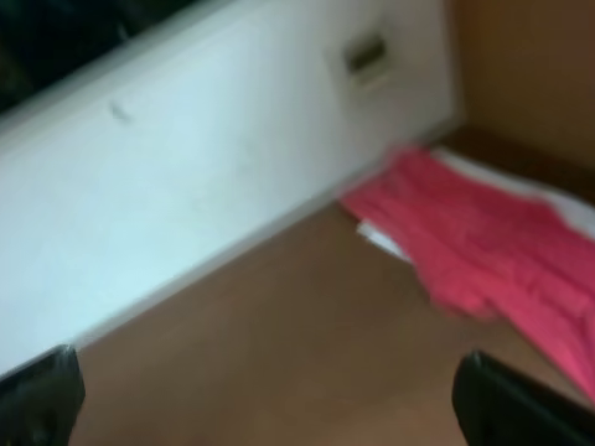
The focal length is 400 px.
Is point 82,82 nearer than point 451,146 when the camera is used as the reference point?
Yes

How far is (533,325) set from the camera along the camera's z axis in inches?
19.52

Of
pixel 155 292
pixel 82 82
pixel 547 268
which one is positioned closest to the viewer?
pixel 547 268

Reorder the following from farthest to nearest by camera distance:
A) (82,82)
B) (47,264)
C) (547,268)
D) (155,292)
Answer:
1. (155,292)
2. (47,264)
3. (82,82)
4. (547,268)

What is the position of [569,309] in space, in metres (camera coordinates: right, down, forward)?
(0.316, 0.100, 0.489)

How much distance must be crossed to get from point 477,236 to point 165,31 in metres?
0.555

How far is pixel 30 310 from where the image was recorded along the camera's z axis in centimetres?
69.4

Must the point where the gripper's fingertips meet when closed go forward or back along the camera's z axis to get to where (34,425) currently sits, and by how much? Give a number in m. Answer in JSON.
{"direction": "back", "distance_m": 0.021}

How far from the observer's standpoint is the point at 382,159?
0.831 m

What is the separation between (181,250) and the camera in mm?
757

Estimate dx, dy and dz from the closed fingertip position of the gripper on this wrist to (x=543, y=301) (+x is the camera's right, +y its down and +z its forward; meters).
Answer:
(0.305, 0.061, 0.414)

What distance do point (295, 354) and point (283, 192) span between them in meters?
0.321

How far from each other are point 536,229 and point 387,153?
326 mm

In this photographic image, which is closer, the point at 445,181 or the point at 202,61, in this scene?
the point at 202,61

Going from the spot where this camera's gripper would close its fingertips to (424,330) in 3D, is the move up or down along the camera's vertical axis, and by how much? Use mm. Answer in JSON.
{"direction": "down", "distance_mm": 106}

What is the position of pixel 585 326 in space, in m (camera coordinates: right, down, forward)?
(0.322, 0.116, 0.472)

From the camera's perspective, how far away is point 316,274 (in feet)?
2.234

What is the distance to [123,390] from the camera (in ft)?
2.094

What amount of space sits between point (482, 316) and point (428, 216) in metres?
0.185

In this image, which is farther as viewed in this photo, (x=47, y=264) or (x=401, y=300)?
(x=47, y=264)

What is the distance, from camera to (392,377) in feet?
1.672

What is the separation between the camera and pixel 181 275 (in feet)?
2.567

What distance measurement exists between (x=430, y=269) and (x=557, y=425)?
0.551 metres

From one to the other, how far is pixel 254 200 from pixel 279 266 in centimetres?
13.9

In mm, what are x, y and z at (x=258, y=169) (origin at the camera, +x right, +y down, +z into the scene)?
(-73, -99, 738)

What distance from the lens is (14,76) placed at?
547mm

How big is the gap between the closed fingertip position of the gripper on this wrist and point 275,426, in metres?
0.474
